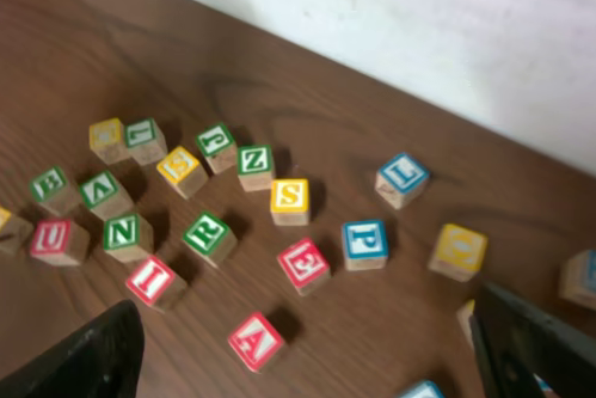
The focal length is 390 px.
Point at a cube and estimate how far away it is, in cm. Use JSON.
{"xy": [364, 239], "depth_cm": 29.8}
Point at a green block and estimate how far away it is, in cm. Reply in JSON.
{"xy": [206, 233], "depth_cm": 31.4}
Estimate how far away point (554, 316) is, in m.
0.286
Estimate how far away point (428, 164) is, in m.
0.358
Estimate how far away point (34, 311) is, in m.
0.329
